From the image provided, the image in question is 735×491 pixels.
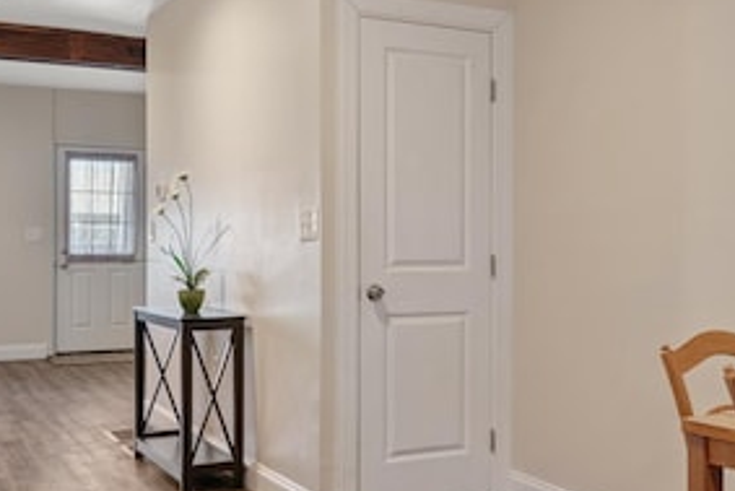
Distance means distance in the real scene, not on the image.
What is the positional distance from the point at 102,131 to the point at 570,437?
731cm

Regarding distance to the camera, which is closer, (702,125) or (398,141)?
(702,125)

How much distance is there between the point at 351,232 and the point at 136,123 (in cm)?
668

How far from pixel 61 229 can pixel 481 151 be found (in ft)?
21.9

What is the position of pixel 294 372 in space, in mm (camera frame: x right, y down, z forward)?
(-287, 525, 4377)

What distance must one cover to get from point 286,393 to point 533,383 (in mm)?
1044

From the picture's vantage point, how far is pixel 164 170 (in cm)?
651

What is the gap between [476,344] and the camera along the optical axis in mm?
4321

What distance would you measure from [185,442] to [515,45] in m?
2.27

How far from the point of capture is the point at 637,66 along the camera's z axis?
3.54 m

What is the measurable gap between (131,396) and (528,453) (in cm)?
423

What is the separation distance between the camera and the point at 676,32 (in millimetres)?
3337

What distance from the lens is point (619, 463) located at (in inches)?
143

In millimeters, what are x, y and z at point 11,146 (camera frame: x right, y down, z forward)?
(-3146, -891, 10032)

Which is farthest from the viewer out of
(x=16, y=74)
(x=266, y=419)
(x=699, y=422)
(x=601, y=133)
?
(x=16, y=74)

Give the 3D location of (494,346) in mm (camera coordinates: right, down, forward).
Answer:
(538, 427, 4327)

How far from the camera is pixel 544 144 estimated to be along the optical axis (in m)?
4.12

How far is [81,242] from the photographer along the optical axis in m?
10.2

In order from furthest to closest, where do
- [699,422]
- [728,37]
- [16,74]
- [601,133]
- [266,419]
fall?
[16,74], [266,419], [601,133], [728,37], [699,422]

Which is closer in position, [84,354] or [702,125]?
[702,125]

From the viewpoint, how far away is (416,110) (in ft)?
13.9

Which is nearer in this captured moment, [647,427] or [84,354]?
[647,427]

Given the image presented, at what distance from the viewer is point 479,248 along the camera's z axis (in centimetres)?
433
